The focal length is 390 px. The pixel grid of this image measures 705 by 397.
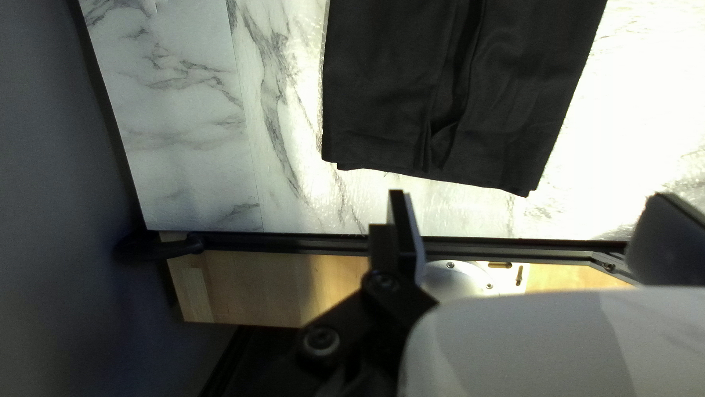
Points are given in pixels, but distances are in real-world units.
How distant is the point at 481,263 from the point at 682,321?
42.8cm

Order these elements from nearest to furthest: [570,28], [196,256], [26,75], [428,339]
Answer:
[428,339] < [570,28] < [26,75] < [196,256]

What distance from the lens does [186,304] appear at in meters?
0.587

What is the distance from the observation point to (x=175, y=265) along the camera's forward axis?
0.557m

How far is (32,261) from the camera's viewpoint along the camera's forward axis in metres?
0.401

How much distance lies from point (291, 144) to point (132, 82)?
0.186m

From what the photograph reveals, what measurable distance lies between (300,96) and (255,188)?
0.125 metres

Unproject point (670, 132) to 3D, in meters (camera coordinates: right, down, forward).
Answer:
(0.308, -0.075, 0.392)

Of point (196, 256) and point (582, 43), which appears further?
point (196, 256)

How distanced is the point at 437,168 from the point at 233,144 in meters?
0.229

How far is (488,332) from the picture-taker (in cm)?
7.4

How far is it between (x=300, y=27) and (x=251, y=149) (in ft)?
0.466

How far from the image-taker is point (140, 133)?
465 mm

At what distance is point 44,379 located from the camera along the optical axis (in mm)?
419

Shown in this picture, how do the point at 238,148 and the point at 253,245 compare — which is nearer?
the point at 238,148

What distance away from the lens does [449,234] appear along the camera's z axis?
472 mm

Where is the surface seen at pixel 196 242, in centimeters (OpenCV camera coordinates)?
(-19.6, 4.1, 49.8)

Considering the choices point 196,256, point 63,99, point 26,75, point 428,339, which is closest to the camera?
point 428,339

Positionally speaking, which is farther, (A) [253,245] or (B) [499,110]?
(A) [253,245]

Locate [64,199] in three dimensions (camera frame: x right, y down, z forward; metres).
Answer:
(-0.313, -0.010, 0.434)

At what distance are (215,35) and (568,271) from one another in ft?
1.532

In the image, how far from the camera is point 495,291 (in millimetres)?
495

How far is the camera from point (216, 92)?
433 millimetres
